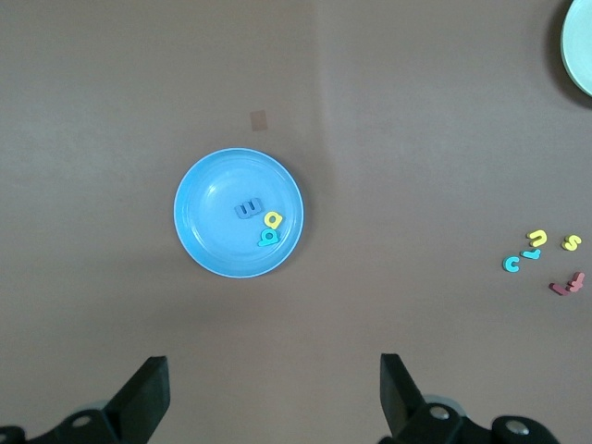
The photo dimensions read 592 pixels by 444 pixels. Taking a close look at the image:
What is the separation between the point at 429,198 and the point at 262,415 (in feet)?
1.501

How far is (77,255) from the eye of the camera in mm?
585

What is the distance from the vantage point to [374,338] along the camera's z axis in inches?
23.17

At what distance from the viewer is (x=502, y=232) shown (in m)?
0.564

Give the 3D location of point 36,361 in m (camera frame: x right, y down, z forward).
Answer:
(-0.449, 0.231, 0.607)

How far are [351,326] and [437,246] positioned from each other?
19.0 cm

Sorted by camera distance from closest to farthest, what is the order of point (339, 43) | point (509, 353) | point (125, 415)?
point (125, 415), point (339, 43), point (509, 353)

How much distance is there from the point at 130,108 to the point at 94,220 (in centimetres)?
18.9

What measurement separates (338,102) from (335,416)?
517 mm

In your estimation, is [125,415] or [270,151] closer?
[125,415]

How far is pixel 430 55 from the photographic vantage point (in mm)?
536

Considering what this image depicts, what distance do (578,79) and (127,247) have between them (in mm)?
732

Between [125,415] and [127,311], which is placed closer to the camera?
[125,415]

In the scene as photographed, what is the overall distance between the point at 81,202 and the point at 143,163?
0.399ft

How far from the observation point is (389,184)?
560mm

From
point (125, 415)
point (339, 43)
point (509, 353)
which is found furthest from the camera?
point (509, 353)

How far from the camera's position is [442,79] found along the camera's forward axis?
1.770 feet

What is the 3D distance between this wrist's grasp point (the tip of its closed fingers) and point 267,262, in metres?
0.401

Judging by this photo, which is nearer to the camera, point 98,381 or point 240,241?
point 240,241

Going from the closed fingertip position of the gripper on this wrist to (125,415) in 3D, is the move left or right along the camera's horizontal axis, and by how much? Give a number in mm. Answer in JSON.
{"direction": "left", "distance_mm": 46}

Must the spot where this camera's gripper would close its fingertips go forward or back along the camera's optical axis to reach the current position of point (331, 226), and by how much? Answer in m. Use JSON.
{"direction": "forward", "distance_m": 0.405}

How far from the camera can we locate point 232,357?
1.963ft

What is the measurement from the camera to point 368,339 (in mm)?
589

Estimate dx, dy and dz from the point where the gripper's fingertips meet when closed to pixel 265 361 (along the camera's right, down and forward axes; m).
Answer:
(-0.046, 0.163, 0.433)

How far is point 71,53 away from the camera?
0.548 m

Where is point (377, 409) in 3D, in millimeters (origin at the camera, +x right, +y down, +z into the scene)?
(134, 310, 603)

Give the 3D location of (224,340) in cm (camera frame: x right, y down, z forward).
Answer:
(-12.4, 19.1, 59.5)
